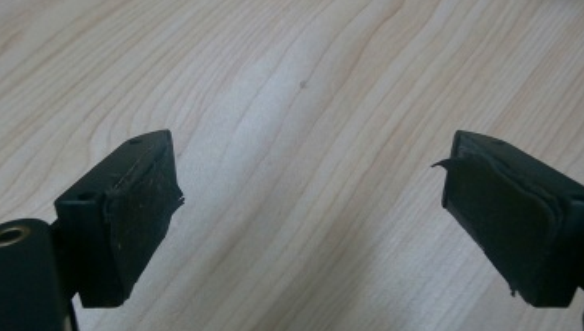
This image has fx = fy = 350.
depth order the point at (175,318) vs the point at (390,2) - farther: point at (390,2)
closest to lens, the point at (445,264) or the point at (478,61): point at (445,264)
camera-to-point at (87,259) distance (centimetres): 6.9
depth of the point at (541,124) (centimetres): 15.5
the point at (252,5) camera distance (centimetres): 17.5
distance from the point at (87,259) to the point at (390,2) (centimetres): 17.8
